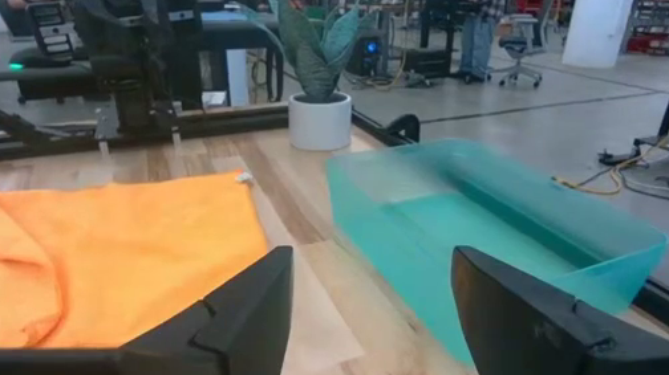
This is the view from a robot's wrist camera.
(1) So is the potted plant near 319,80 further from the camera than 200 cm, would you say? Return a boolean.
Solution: false
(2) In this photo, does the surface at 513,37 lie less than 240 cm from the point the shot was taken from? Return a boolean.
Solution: false
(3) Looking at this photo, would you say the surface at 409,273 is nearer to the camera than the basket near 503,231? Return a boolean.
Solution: true
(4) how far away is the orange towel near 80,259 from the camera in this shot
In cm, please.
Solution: 39.6
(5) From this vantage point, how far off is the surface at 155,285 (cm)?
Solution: 36.4
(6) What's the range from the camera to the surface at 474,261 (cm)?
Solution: 9.4
